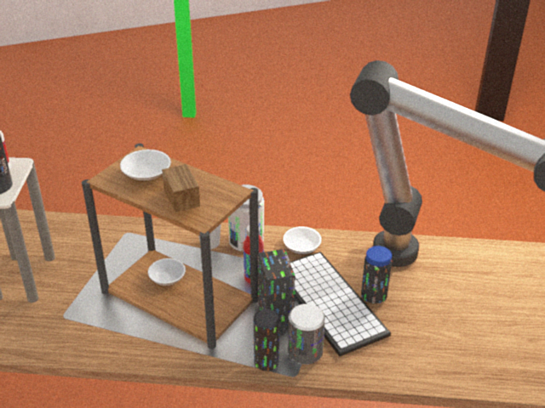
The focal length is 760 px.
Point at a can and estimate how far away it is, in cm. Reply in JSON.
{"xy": [306, 334], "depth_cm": 151.8}
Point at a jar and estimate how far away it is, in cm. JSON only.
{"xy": [376, 274], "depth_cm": 166.1}
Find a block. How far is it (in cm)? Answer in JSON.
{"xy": [180, 188], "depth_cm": 146.1}
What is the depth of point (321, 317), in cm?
153.4
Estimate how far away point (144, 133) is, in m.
3.861
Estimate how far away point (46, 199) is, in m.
3.410
